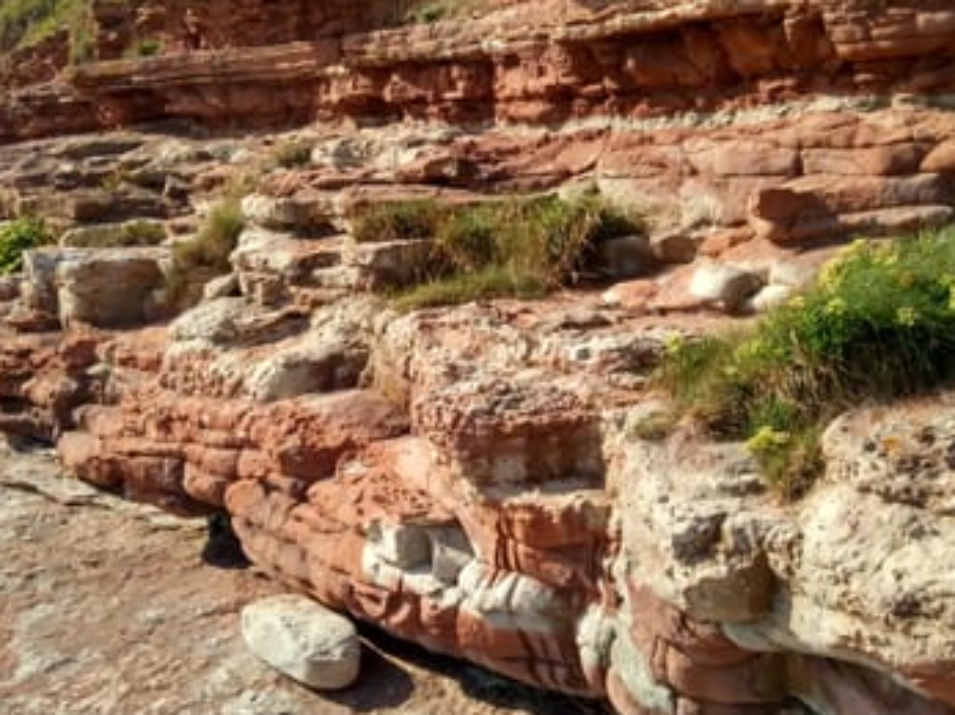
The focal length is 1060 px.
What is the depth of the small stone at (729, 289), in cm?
536.3
